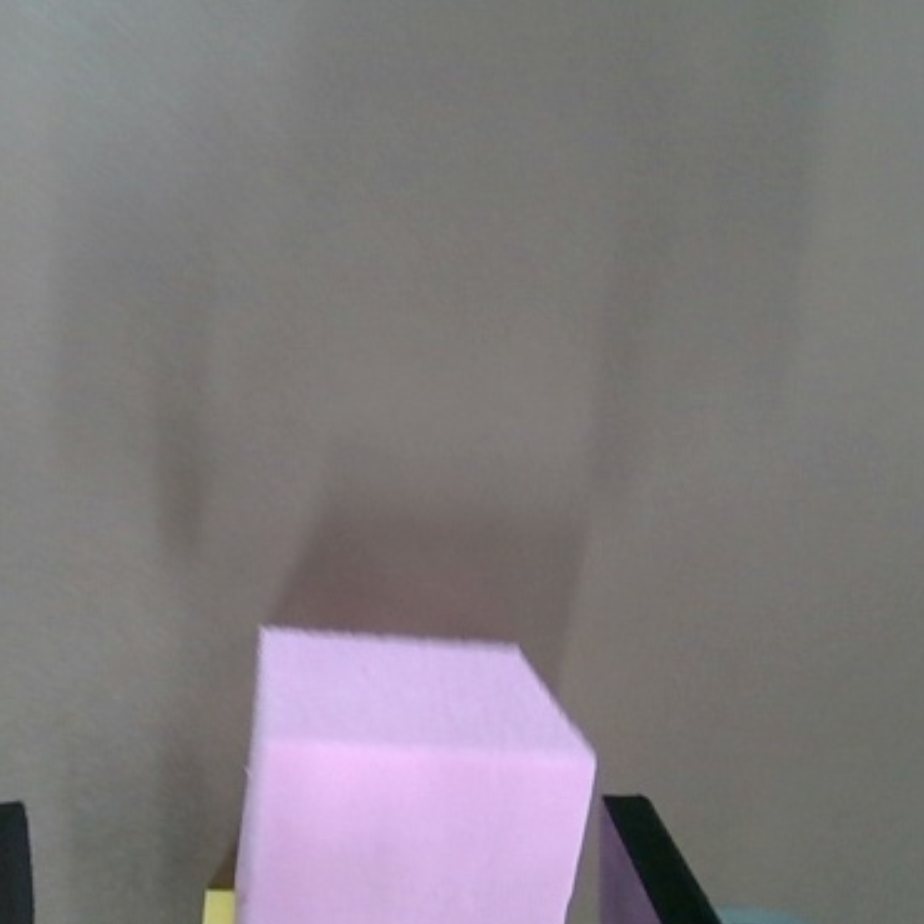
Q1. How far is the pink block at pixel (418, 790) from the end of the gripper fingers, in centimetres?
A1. about 1.8 centimetres

